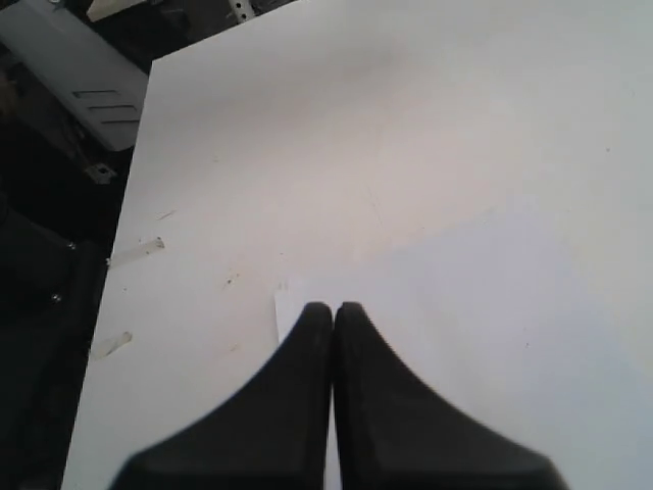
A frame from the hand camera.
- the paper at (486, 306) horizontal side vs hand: right
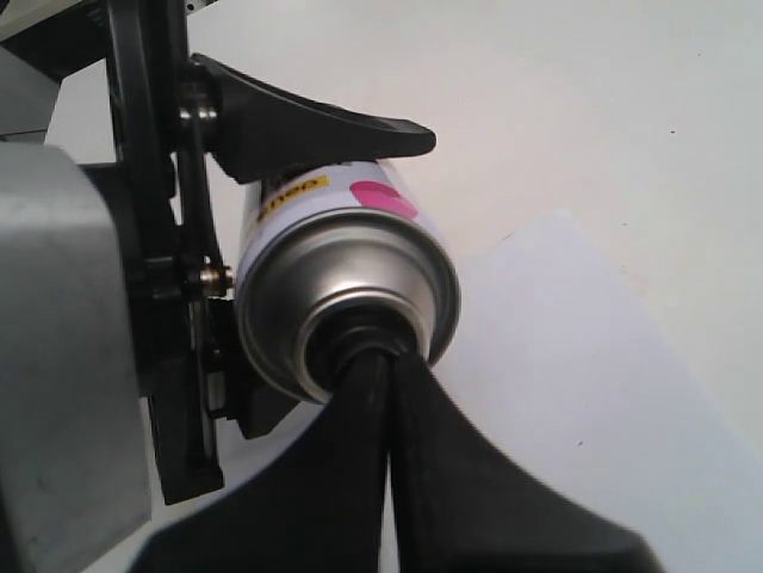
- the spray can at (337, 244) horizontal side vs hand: left
